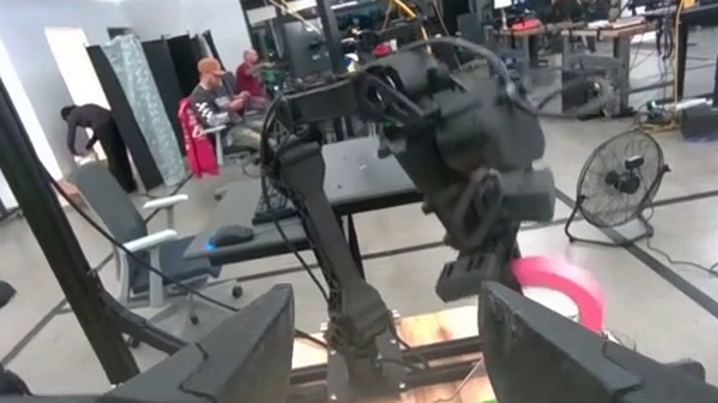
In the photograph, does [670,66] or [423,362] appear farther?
[670,66]

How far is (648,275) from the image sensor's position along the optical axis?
229.5 cm

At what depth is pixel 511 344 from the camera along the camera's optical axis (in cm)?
8.8

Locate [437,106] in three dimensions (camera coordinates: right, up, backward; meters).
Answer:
(0.069, 0.083, -0.408)

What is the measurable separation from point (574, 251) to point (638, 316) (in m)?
0.64

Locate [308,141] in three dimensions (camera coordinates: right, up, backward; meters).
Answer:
(-0.068, 0.079, -0.617)

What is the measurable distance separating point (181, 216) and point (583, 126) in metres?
3.97

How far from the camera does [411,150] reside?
425 millimetres

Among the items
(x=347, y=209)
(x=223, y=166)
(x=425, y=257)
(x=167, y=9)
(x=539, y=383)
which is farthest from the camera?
(x=167, y=9)

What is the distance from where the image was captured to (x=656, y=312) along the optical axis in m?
2.03

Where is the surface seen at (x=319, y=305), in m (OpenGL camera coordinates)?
(-0.221, -0.578, -2.515)

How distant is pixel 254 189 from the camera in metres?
1.57

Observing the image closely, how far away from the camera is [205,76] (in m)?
4.22

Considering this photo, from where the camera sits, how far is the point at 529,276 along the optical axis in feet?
1.52

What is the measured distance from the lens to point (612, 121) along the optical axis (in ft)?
15.37

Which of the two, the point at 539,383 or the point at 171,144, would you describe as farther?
the point at 171,144

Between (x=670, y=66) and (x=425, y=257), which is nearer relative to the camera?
(x=425, y=257)

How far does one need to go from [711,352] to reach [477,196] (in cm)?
193.8

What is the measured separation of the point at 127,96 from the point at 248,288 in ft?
9.58

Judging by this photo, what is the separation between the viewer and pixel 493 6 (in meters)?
5.60

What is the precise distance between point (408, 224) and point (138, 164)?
9.990 feet

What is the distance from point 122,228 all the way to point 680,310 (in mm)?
2542

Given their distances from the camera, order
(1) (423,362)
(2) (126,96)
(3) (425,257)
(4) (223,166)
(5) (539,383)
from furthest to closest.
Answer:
(2) (126,96) > (4) (223,166) > (3) (425,257) > (1) (423,362) > (5) (539,383)
